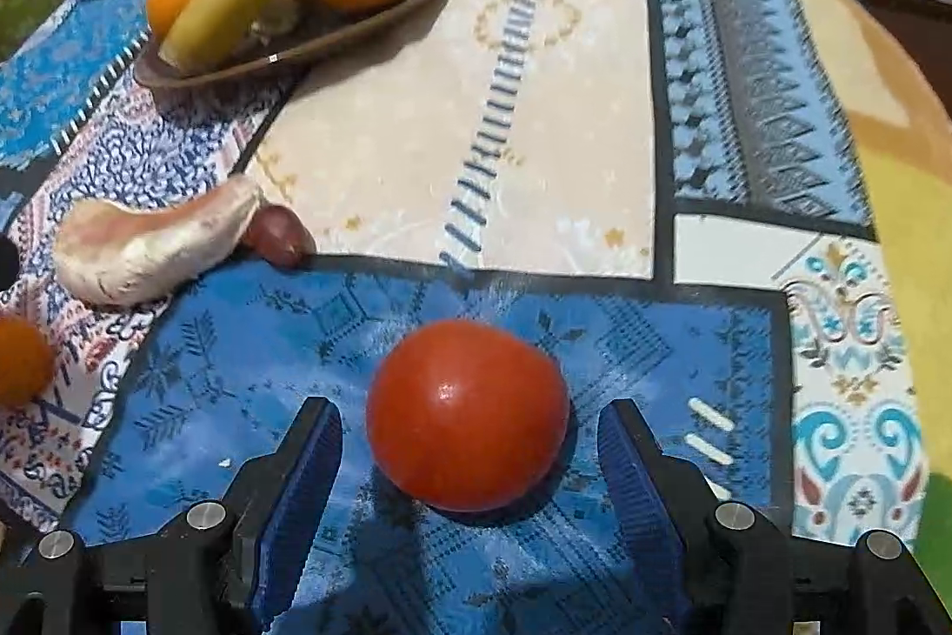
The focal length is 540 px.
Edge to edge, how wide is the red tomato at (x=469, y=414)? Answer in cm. 4.8 centimetres
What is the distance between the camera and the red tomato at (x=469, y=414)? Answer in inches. 4.4 inches
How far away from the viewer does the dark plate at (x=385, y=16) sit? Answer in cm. 22.9 centimetres
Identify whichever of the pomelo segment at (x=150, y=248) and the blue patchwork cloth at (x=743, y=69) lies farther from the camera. the blue patchwork cloth
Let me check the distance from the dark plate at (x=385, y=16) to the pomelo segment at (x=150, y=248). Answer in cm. 14.8 centimetres
